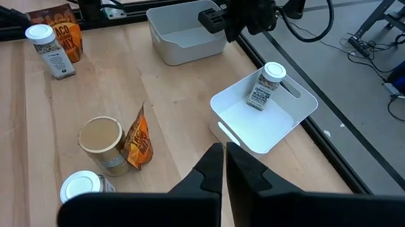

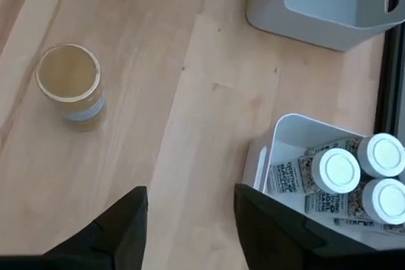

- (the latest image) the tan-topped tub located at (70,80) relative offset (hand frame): left: 0.095 meters, up: 0.028 meters and forward: 0.162 meters
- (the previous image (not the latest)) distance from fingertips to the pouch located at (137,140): 0.245 meters
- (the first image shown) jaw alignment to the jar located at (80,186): left: 0.161 meters and down: 0.114 meters
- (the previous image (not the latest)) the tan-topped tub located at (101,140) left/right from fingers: left: 0.152 meters
